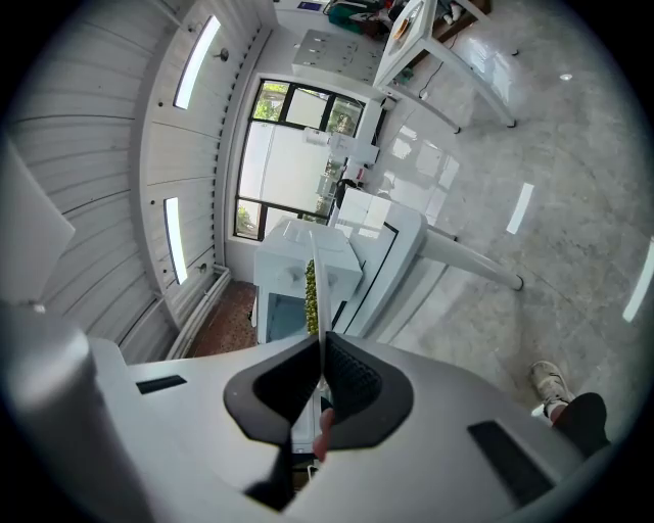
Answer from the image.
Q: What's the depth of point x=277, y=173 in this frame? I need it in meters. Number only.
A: 2.954
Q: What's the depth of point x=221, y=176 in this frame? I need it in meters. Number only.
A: 2.488
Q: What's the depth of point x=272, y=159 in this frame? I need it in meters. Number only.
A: 2.806
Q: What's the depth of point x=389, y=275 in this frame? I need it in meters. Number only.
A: 0.280
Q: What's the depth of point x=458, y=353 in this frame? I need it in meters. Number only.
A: 0.668
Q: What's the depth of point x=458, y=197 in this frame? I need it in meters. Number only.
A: 0.870
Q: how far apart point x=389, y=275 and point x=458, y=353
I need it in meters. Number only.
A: 0.931
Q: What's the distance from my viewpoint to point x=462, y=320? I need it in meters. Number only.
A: 0.717
